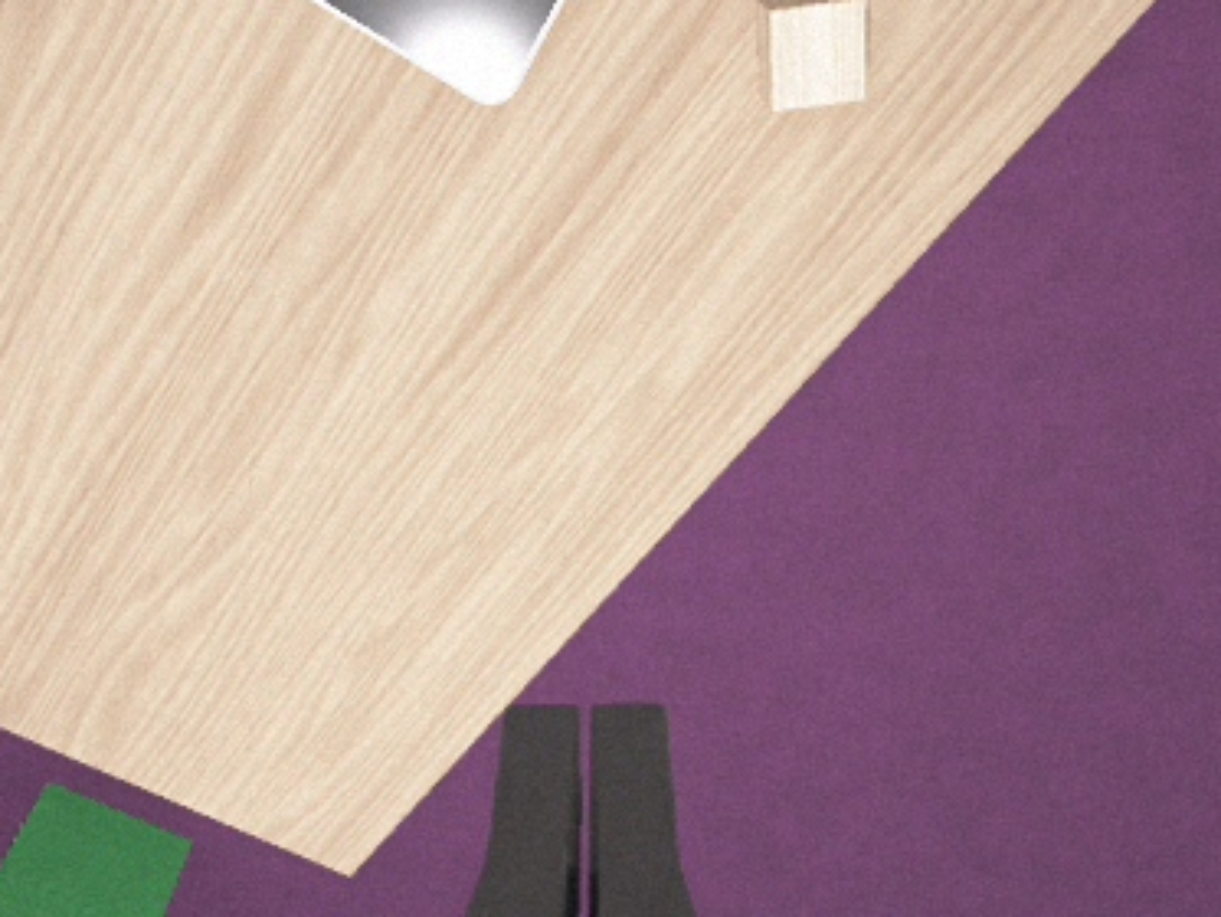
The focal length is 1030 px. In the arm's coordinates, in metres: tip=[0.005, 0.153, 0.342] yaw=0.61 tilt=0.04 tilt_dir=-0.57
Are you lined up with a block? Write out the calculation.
Block: at (810, 47)
Where the gripper would land: (580, 101)
Offset right in the picture ≈ 0.070 m
Offset up in the picture ≈ 0.022 m
Picture right, in the arm's axes = (cos(yaw), sin(yaw)) = (cos(0.61), sin(0.61)) = (0.820, 0.573)
Picture up, in the arm's axes = (-sin(yaw), cos(yaw)) = (-0.573, 0.820)
Move = offset right * picture right + offset up * picture up = 0.070 * (0.820, 0.573) + 0.022 * (-0.573, 0.820) = (0.045, 0.058) m
Target = tip + move = (0.005, 0.153) + (0.045, 0.058) = (0.050, 0.211) m
Length of the move = sqrt(0.045^2 + 0.058^2) = 0.073 m
Lined up (within 0.02 m)? 0.073 >= 0.02, so no
